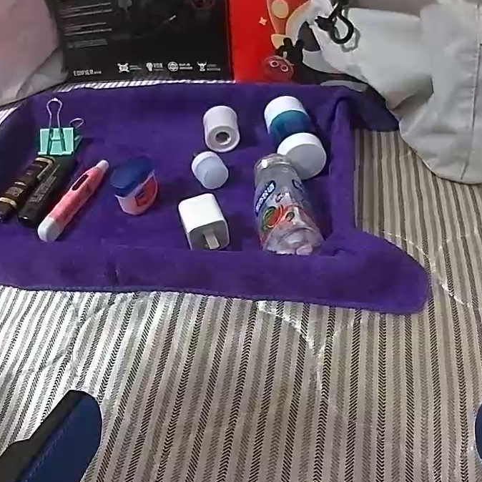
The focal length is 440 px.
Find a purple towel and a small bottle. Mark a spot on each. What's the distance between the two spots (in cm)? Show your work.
Purple towel: pixel (107, 251), depth ≈ 25.0 cm
Small bottle: pixel (286, 225), depth ≈ 26.1 cm
Offset in the image plane ≈ 10.9 cm
Depth offset = 26.1 - 25.0 = 1.1 cm
Straight-line distance = sqrt(offset in the image plane^2 + depth offset^2) = sqrt(10.9^2 + 1.1^2) = 11.0 cm
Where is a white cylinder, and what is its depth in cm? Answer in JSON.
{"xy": [222, 135], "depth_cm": 35.7}
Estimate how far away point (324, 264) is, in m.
0.244
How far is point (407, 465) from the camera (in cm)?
20.7
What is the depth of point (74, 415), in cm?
9.2
